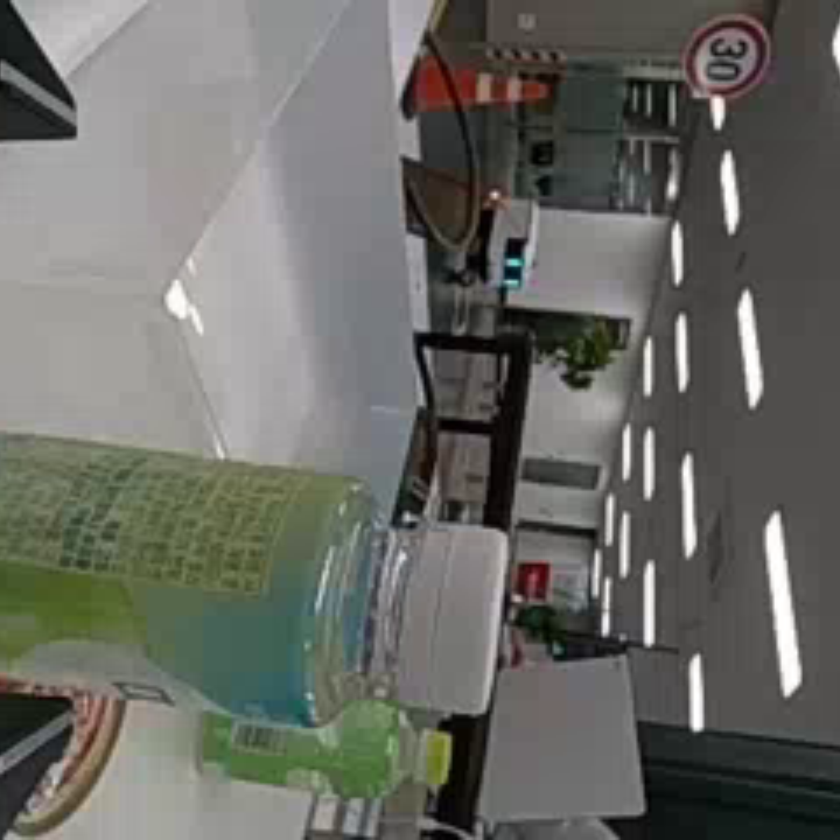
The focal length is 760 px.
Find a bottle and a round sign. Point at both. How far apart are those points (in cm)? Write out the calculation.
Bottle: at (134, 572), depth ≈ 15.0 cm
Round sign: at (726, 61), depth ≈ 427.1 cm
Offset across the image ≈ 265.0 cm
Depth offset = 427.1 − 15.0 = 412.1 cm
Straight-line distance = √(offset across the image² + depth offset²) = √(265.0² + 412.1²) = 490.0 cm
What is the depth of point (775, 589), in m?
4.728
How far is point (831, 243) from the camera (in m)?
4.708
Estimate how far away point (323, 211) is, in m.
0.472
